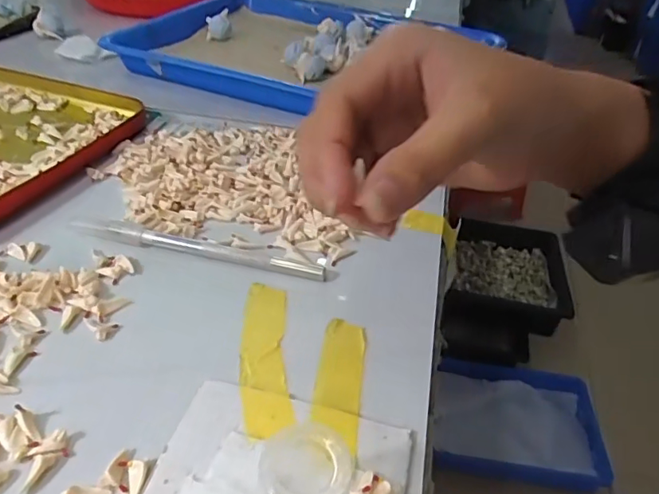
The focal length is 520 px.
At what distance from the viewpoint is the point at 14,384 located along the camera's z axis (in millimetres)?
218

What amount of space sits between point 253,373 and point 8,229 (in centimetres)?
17.6

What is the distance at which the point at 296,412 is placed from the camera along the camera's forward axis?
0.211 m

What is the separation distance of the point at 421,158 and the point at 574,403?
1.086 metres

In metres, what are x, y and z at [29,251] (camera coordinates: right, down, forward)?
(-0.163, 0.002, 0.283)

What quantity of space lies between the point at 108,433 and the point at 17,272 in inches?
4.47

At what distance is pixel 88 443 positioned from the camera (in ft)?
0.656

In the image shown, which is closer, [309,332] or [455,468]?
[309,332]

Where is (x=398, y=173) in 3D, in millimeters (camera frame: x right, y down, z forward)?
(24, -26, 183)

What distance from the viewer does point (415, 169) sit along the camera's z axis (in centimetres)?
18.5

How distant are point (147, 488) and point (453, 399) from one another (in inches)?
38.88

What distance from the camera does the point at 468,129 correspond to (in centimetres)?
18.5

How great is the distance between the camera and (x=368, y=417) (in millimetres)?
214

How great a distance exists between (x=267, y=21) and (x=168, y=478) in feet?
1.836

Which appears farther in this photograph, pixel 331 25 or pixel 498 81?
pixel 331 25

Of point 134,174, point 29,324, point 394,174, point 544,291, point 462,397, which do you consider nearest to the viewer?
point 394,174

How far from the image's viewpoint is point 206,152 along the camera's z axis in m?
0.364

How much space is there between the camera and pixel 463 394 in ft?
3.635

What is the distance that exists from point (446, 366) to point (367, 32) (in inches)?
30.67

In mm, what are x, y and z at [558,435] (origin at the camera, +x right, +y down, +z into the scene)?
(457, 376, 1042)

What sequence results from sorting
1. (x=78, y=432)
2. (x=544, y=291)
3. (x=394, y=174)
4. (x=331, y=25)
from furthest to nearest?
(x=544, y=291)
(x=331, y=25)
(x=78, y=432)
(x=394, y=174)

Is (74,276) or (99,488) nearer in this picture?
(99,488)

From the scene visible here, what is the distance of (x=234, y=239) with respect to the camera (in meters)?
0.297
